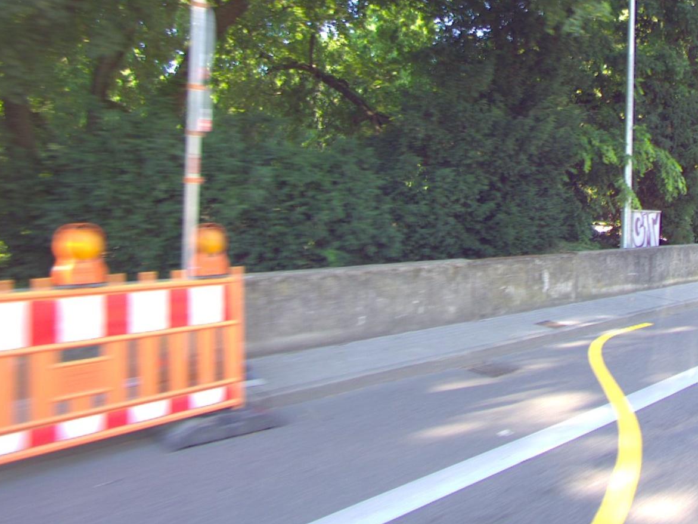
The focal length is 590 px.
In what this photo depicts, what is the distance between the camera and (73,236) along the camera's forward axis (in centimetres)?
661

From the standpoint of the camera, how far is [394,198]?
920 centimetres

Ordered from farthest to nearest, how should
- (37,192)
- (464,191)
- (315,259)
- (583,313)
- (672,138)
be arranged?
(672,138) > (464,191) > (583,313) > (315,259) > (37,192)

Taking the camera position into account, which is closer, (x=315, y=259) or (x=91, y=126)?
(x=91, y=126)

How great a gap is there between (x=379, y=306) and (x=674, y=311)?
17.7 feet

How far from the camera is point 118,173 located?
657cm

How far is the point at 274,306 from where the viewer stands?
5.95m

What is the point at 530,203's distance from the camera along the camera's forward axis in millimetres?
10605

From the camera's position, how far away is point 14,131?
7.84m

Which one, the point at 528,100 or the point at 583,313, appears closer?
the point at 583,313

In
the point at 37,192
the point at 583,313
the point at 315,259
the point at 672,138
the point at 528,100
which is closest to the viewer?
the point at 37,192

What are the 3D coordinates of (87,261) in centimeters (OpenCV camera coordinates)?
(-274, -2, 667)

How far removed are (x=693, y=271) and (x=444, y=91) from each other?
22.5 feet

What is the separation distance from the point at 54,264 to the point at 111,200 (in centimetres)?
120

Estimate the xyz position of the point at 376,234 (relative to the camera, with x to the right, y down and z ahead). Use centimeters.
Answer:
(38, -36, 795)

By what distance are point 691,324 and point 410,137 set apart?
17.3 feet

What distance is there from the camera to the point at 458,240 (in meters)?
9.90

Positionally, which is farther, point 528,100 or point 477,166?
point 528,100

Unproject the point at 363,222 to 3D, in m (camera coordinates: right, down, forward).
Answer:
(0.19, -0.48, 7.58)

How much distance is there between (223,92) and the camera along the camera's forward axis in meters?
16.7

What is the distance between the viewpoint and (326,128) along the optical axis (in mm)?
23566

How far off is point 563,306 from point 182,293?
247 inches

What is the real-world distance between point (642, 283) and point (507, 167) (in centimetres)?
344
